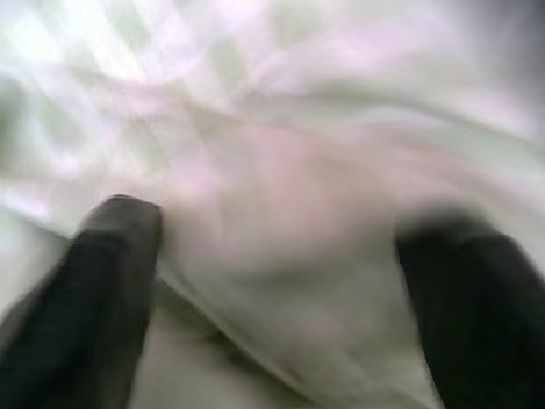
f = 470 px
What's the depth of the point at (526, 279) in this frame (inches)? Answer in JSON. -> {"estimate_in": 2.9}
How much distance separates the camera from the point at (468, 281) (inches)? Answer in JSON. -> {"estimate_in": 2.9}
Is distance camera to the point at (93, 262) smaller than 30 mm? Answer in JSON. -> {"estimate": false}
